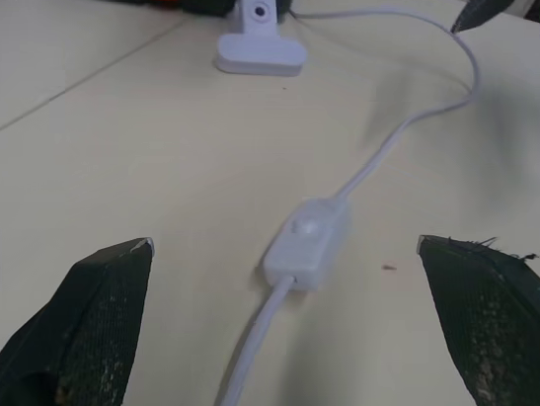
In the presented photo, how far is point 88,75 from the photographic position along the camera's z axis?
27.1cm

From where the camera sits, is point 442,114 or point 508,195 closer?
point 508,195

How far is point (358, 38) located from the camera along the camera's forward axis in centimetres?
39.1

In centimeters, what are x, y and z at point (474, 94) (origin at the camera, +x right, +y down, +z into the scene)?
(17.6, -9.4, 34.3)

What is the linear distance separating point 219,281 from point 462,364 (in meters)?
0.111

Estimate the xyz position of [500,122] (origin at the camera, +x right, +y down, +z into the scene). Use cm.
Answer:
(18.4, -6.4, 31.8)

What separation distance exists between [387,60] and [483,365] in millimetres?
338

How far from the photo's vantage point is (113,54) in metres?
0.295

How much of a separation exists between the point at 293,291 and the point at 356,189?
0.268 ft

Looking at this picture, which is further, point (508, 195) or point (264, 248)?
point (508, 195)

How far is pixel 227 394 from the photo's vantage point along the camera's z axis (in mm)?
138

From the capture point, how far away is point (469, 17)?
0.198 meters

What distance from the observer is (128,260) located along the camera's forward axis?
0.083 m

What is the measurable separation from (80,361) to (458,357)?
7.5cm

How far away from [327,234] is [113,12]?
0.300 meters

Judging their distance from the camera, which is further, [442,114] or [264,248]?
[442,114]

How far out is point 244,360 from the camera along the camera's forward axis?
0.147 meters

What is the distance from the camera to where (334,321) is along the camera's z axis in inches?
6.68

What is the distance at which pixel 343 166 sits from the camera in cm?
24.2

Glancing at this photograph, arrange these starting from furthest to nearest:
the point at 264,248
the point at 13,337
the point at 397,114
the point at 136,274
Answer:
the point at 397,114, the point at 264,248, the point at 136,274, the point at 13,337

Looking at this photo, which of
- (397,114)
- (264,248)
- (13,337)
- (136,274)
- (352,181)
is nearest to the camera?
(13,337)

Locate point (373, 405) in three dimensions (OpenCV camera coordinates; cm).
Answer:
(3.9, 7.7, 14.6)

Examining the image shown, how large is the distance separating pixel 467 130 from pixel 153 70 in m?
0.241
